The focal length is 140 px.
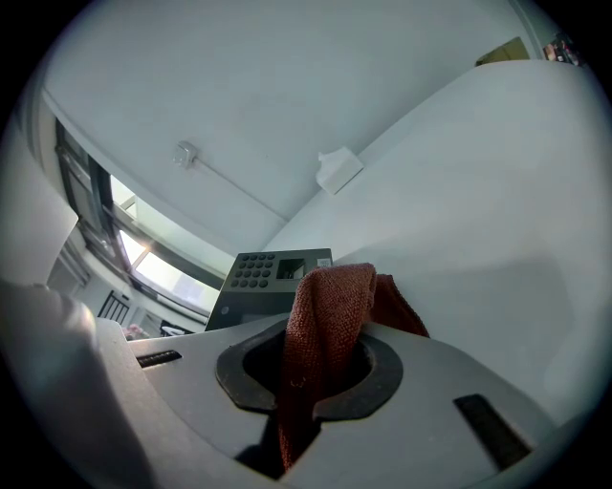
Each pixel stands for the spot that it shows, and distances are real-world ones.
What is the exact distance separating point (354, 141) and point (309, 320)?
0.50 meters

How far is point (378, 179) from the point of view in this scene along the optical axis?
0.692 ft

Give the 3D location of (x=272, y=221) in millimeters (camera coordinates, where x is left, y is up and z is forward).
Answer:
(160, 96, 593)

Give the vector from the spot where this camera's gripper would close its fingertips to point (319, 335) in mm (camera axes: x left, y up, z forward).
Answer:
(-13, 0, -32)

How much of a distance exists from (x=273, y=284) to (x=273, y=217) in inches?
18.79

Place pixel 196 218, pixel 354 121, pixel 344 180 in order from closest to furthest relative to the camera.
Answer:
pixel 344 180, pixel 354 121, pixel 196 218

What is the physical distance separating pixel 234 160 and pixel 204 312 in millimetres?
2892

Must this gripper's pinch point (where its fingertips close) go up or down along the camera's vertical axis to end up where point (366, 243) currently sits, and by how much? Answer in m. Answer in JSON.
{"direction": "up", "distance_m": 0.054}

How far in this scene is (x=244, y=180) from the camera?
477 mm

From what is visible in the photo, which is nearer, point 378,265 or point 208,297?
point 378,265

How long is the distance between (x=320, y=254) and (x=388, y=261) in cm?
7.2

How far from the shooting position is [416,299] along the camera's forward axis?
0.09 meters

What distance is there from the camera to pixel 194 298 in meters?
2.16

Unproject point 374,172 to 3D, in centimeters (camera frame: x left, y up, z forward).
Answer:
(-11.4, 12.7, 23.0)

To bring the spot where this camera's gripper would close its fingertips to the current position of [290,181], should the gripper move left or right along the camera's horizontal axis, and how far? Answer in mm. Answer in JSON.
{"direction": "left", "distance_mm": 63}

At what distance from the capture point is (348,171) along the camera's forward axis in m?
0.28

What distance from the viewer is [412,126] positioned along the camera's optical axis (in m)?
0.20

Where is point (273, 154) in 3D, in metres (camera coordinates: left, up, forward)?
(0.118, 0.294, 0.422)

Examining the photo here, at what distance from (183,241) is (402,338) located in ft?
5.37

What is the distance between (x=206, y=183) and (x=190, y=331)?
3677 mm

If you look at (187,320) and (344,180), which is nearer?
(344,180)

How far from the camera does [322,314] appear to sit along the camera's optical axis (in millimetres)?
79

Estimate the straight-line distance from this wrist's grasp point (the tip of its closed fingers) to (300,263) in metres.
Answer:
0.06

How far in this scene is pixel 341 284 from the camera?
3.37 inches

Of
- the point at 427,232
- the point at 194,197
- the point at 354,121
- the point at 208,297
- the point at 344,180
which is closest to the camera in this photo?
the point at 427,232

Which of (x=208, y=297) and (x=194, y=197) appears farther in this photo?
(x=208, y=297)

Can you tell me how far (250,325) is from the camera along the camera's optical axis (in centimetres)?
7.7
